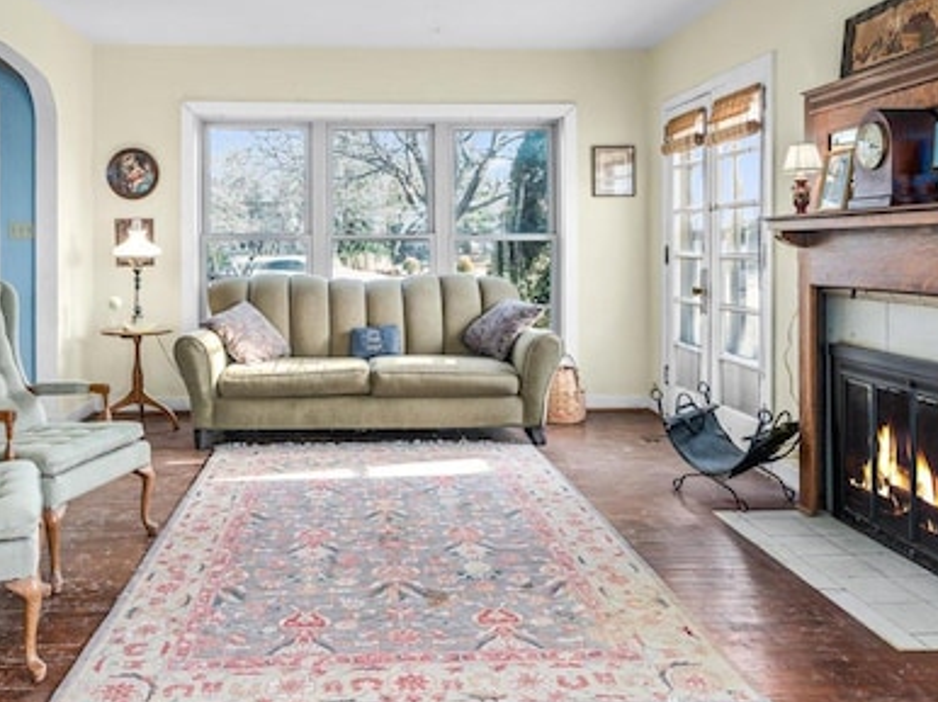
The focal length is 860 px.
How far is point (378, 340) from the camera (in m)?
5.74
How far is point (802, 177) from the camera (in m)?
3.90
